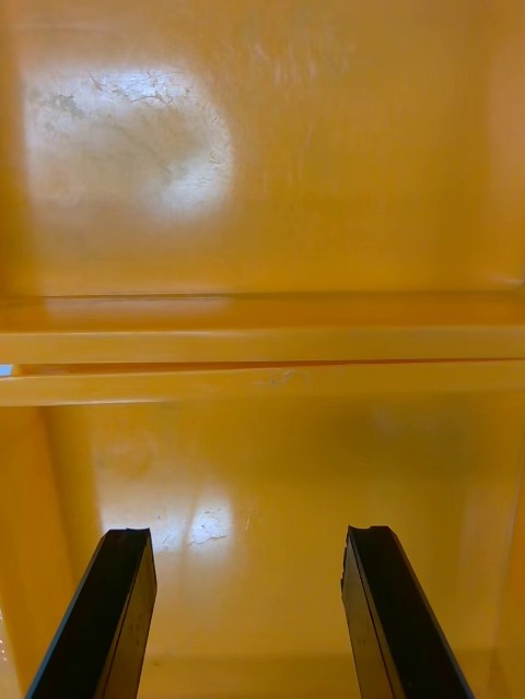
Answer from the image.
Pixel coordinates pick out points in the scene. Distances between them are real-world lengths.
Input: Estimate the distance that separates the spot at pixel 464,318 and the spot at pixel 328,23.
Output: ~15.9 centimeters.
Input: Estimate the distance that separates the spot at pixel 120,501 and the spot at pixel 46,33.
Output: ~26.7 centimeters.
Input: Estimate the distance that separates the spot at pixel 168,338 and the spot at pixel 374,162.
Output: ~14.4 centimeters.
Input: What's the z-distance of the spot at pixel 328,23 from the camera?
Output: ~21.0 centimeters.
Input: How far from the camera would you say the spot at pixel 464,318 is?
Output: ~19.5 centimeters.
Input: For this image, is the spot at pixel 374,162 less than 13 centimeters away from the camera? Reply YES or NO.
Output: NO.
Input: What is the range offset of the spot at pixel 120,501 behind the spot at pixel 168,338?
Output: ~9.3 centimeters.
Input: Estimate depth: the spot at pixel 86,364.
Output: ~18.8 centimeters.
